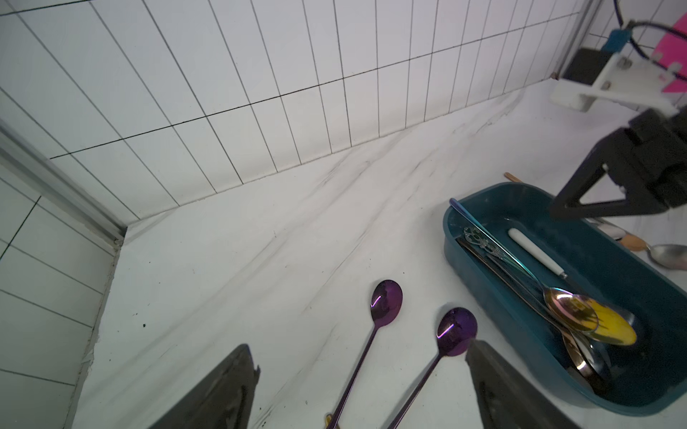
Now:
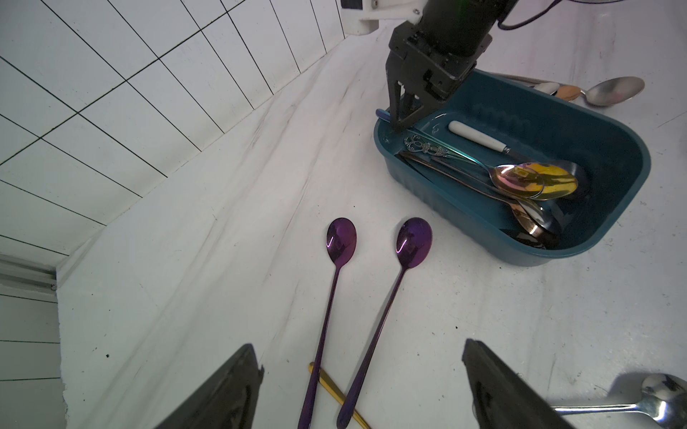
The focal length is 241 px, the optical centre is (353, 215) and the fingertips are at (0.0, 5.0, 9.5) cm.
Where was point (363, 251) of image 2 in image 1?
[403, 320]
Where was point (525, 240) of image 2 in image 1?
[574, 375]
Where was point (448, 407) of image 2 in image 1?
out of view
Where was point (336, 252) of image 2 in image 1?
[379, 312]
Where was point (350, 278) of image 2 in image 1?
[386, 342]
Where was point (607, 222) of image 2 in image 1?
[668, 396]
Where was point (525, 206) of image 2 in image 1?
[576, 338]
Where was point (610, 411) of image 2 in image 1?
out of view
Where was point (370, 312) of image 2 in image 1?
[398, 386]
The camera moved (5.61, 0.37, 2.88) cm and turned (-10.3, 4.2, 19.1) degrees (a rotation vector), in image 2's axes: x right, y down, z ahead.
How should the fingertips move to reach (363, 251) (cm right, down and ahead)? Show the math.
Match in image 1: (403, 320)
Lens distortion: small
Corrected for the turn = (403, 320) rotated by (10.3, -4.2, -19.1) degrees = (405, 254)
Disparity in x = 405 − 363 = 42 px
Pixels from centre = 405 − 353 = 52 px
Depth = (focal length × move right − pixels from centre × move ahead) ÷ disparity = (241 × 5.61 − 52 × 2.88) ÷ 42 = (1352.01 − 149.76) ÷ 42 = 1202.25 ÷ 42 = 28.6 cm
Right of the camera ≈ 1.1 cm
Down from the camera ≈ 4.1 cm
Offset = (right, down, depth) − fingertips = (1.1, 4.1, 28.6) − (0.0, 5.0, 9.5) = (1.1, -0.9, 19.1) cm
Between the fingers? no
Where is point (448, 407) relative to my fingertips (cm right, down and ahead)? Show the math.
Match in image 1: out of view, so can't triangulate
Depth ≈ 21.0 cm
Right of the camera ≈ 8.2 cm
Down from the camera ≈ 15.7 cm
Offset = (right, down, depth) − fingertips = (8.2, 15.7, 21.0) − (0.0, 5.0, 9.5) = (8.2, 10.7, 11.5) cm
Between the fingers? no
